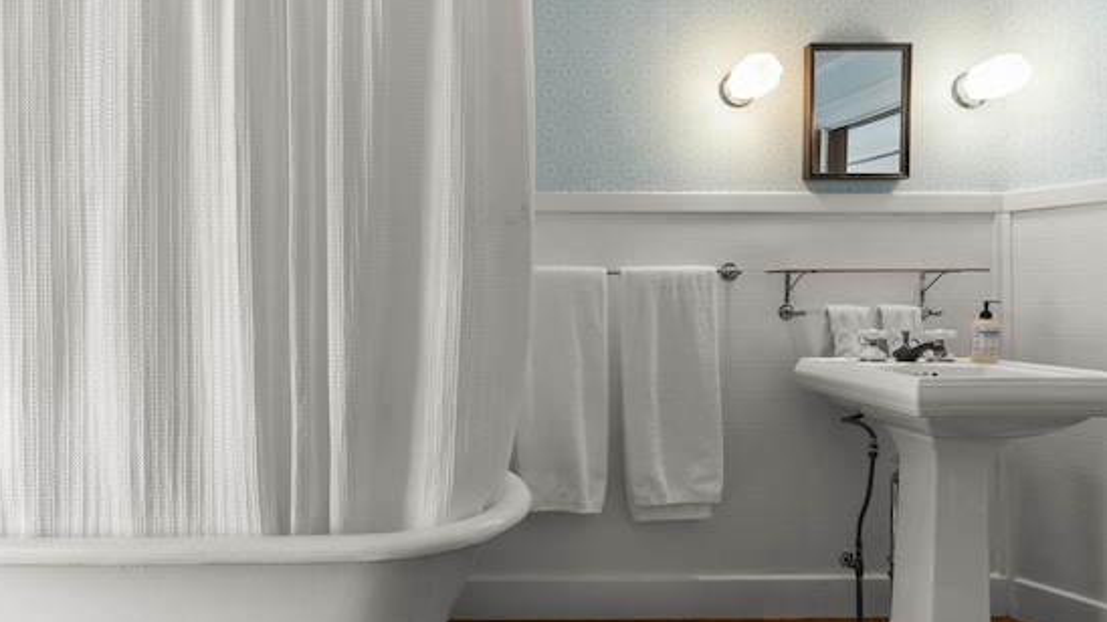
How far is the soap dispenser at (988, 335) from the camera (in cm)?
205.6
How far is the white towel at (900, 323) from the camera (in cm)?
221.5
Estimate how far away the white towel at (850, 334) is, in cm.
222.7
